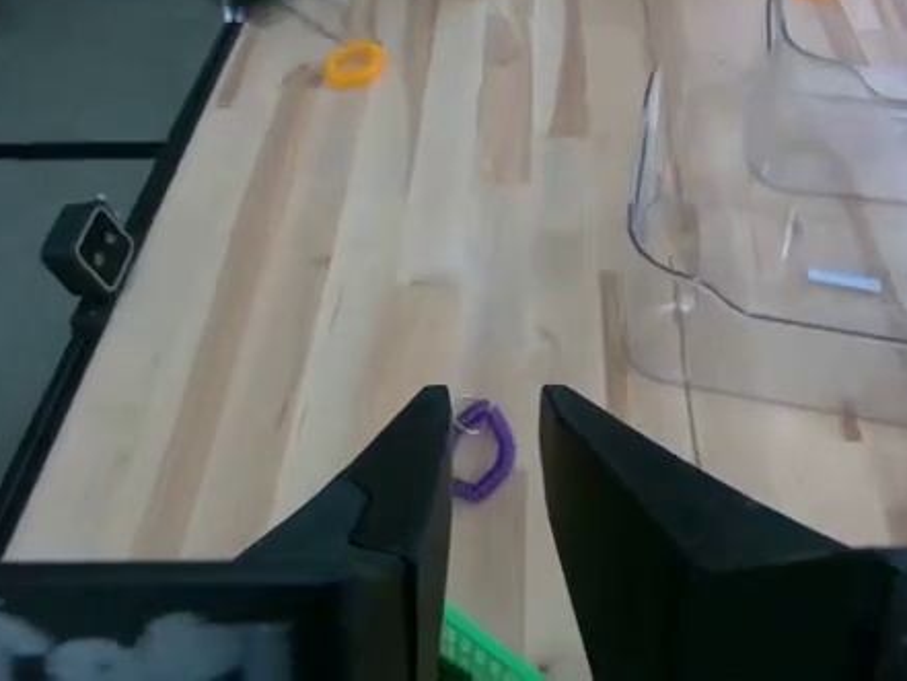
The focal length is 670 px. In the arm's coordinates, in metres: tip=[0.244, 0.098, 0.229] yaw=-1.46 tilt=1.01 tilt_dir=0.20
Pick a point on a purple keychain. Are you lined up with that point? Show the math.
Purple keychain: at (480, 447)
Going straight down, the gripper lands at: (542, 664)
Error right in the image ≈ -0.024 m
Error up in the image ≈ 0.105 m
Image right, in the arm's axes = (cos(yaw), sin(yaw)) = (cos(-1.46), sin(-1.46)) = (0.111, -0.994)
Image up, in the arm's axes = (-sin(yaw), cos(yaw)) = (0.994, 0.111)
Move = error right × image right + error up × image up = -0.024 × (0.111, -0.994) + 0.105 × (0.994, 0.111) = (0.102, 0.036) m
New position = tip + move = (0.244, 0.098) + (0.102, 0.036) = (0.346, 0.134) m
Distance to move = √(0.102² + 0.036²) = 0.108 m
Lined up (within 0.02 m)? 0.108 ≥ 0.02, so no
